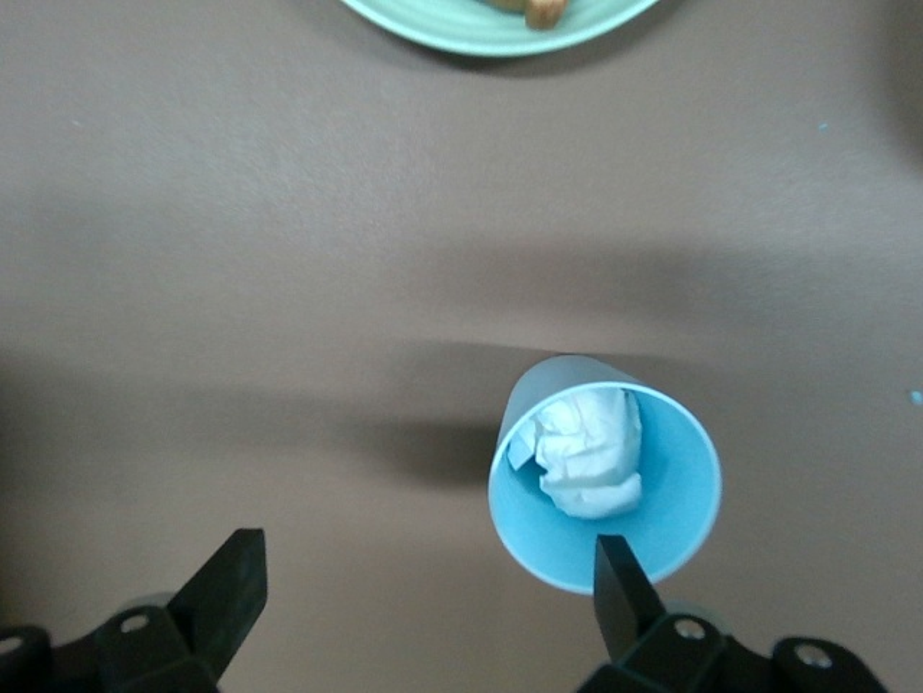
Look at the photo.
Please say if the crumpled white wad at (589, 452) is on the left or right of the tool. Aligning the TCP with the crumpled white wad at (589, 452) requires a shift to the right.
